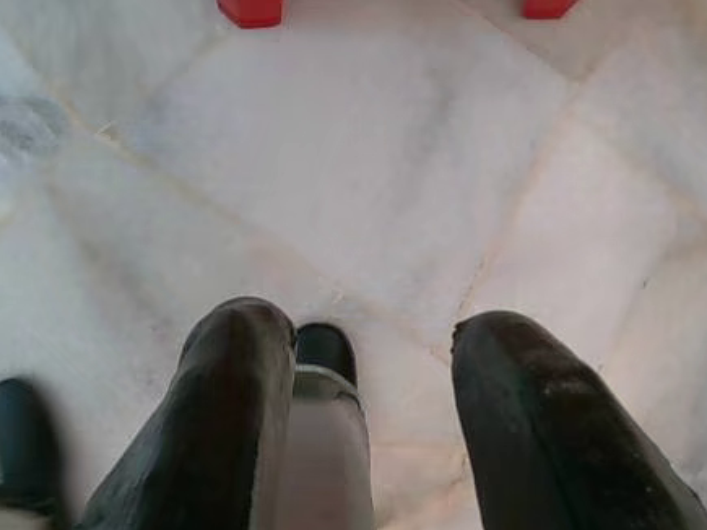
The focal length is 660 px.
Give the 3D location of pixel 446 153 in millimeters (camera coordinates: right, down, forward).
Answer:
(87, -108, 639)

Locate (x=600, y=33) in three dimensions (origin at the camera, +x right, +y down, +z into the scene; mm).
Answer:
(238, -225, 648)

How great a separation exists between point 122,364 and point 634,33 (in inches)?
23.35

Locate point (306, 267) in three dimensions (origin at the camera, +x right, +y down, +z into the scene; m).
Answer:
(-0.048, 0.002, 0.632)

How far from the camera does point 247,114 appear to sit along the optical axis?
632 millimetres

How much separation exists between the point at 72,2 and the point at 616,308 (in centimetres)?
60.4

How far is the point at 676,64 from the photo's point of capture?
652 mm

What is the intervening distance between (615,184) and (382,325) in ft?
0.87

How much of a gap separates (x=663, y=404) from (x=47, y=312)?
61.2 cm

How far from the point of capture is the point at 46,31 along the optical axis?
62.8cm

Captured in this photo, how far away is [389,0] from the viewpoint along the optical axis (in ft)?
2.10

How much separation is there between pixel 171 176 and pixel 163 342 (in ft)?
0.52

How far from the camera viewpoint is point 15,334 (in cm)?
62.2

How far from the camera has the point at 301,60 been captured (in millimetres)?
634

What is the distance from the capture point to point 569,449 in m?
0.06

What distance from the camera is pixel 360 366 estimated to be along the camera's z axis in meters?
0.63

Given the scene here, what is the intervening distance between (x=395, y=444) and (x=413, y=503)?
0.06 m

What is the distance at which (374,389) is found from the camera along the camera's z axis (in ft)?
2.08
